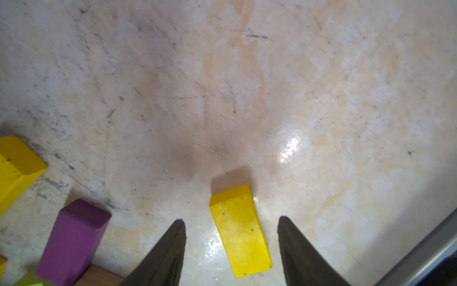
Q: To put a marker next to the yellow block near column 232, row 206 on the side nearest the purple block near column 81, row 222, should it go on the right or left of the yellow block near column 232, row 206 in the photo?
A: Left
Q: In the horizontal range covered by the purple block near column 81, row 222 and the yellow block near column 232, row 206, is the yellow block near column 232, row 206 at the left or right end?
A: Right
